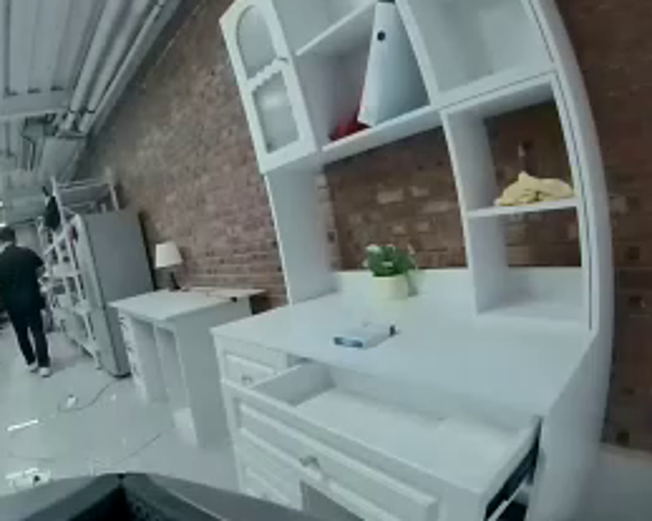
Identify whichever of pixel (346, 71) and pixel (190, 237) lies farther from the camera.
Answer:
pixel (190, 237)
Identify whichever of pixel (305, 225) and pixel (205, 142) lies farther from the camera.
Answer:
pixel (205, 142)
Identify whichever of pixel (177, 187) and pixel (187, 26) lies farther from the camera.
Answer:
pixel (177, 187)
